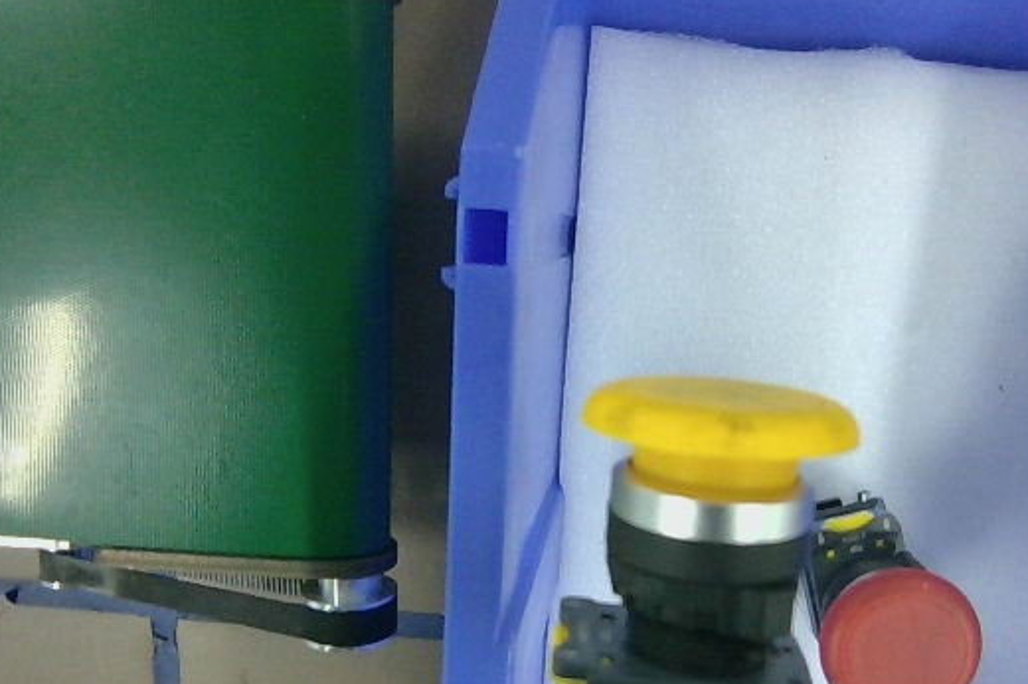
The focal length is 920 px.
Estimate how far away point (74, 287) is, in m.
0.243
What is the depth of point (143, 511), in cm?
25.4
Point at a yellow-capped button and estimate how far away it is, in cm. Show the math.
Location: (714, 437)
Endpoints: (604, 434), (855, 445)
Span in pixels = √((855 − 604)² + (445 − 434)²) = 251 px
Actual span ≈ 3.9 cm
Distance from the camera = focal length × actual span / span in pixels = 920 × 3.9 / 251 = 14.3 cm
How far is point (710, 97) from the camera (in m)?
0.263
